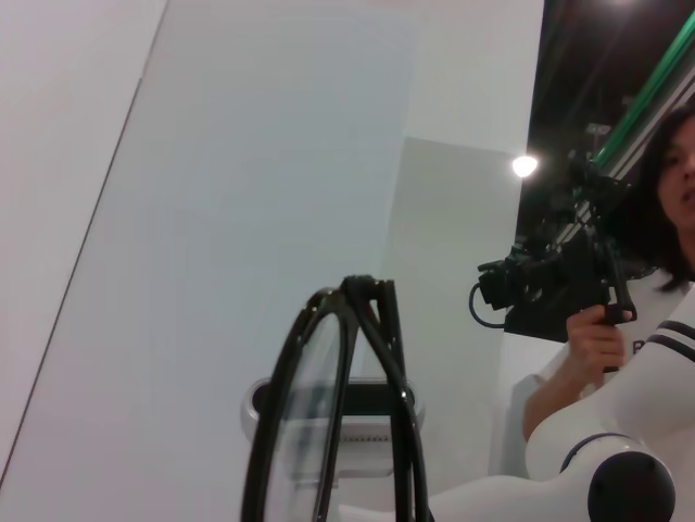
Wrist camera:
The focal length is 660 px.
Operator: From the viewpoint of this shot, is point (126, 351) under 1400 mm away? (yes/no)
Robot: Yes
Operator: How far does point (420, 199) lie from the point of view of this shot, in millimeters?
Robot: 1761 mm
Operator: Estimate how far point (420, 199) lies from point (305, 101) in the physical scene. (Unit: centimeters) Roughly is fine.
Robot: 88 cm
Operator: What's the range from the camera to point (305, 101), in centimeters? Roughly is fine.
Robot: 92 cm
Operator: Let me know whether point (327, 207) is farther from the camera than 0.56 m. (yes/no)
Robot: Yes
